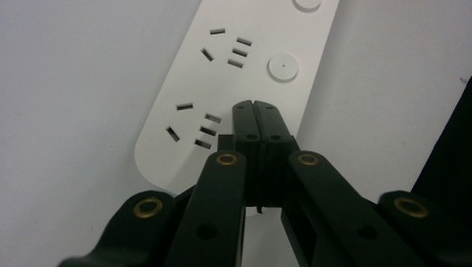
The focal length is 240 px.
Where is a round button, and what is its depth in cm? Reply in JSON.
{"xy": [282, 66], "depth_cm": 11.8}
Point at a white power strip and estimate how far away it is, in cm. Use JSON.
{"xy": [248, 58], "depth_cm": 12.0}
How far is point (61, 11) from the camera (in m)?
0.15
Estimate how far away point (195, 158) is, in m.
0.11
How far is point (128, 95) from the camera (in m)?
0.14
